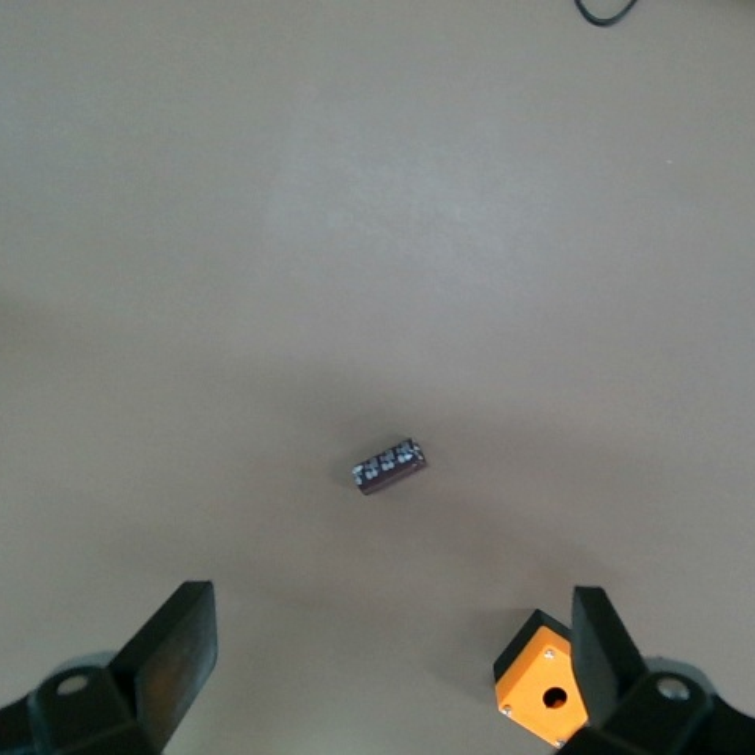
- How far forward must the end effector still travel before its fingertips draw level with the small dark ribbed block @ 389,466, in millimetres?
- 376 millimetres
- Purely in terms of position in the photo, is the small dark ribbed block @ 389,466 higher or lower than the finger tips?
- higher
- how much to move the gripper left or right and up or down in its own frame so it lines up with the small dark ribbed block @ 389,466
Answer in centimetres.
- left: 3.1 centimetres / down: 6.1 centimetres
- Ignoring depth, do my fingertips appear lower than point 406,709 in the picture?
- no
